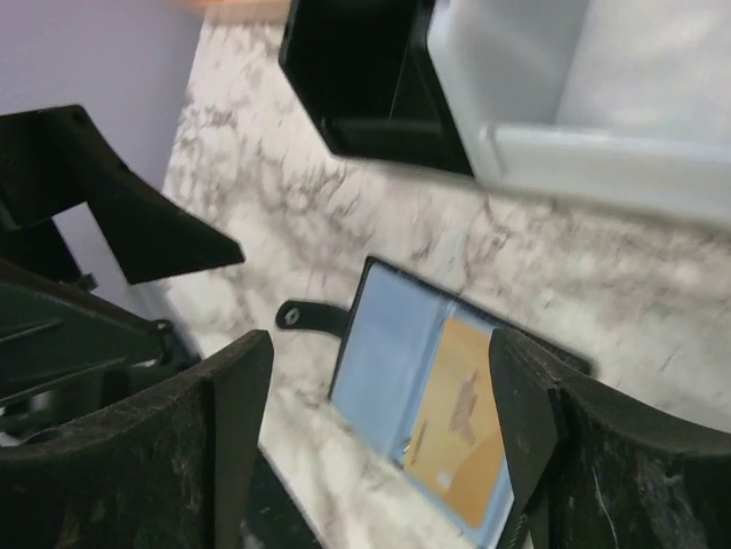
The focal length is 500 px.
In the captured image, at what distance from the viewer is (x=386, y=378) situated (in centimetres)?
28.0

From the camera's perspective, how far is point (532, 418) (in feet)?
0.334

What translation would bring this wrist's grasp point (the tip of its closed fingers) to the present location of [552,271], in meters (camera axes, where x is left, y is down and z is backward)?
(-0.079, -0.021, -0.068)

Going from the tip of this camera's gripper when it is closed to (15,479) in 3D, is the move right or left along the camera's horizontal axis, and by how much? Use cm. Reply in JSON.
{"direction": "left", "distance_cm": 4.0}

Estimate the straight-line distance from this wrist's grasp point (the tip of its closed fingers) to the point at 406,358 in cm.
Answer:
12.5

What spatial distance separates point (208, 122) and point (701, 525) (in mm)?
596

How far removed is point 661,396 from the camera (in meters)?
0.176

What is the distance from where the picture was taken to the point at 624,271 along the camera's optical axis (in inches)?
7.55

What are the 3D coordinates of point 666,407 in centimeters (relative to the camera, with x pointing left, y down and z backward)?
(-11.2, 4.9, -17.4)

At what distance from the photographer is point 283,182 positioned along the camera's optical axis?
41.8 cm

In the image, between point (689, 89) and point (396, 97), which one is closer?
point (689, 89)

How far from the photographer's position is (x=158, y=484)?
0.079 m

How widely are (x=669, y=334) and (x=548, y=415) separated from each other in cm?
11.6

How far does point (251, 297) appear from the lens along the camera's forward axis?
441 millimetres

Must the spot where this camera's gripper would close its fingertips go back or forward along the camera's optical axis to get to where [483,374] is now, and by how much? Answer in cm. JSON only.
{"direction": "forward", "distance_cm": 7.7}

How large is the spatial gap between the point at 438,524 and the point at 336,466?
0.091 m

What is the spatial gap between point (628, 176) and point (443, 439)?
149mm

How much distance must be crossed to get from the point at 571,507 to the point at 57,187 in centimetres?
27.6

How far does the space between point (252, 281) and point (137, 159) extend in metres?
0.345

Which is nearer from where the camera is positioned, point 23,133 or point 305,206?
point 23,133

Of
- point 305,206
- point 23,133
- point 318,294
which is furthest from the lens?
point 305,206

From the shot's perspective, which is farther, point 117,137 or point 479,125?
point 117,137

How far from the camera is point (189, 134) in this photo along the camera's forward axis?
2.021 ft

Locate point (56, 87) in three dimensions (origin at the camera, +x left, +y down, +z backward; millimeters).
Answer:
(358, -217, -601)

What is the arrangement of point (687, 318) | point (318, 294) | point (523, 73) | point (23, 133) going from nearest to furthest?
point (687, 318)
point (523, 73)
point (23, 133)
point (318, 294)

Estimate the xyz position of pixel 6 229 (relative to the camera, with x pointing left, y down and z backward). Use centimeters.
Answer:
(16.7, -2.1, -24.2)

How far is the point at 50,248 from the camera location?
0.268m
